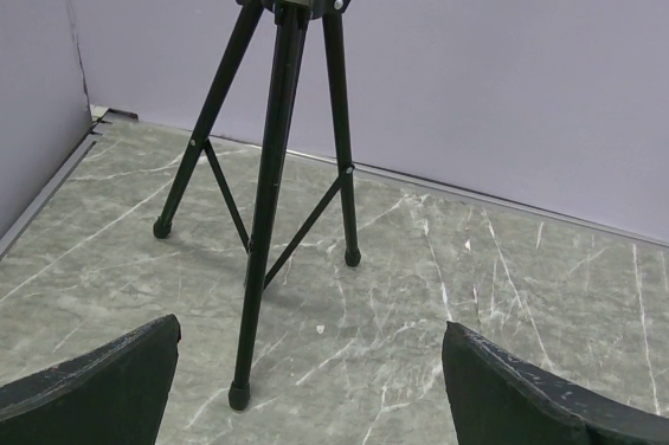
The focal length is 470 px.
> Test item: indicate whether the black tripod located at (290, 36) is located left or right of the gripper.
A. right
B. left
B
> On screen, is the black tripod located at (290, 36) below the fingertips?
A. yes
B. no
B
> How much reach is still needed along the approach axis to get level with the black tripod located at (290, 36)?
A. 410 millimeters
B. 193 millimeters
B
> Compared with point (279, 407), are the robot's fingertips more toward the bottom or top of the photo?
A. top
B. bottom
A
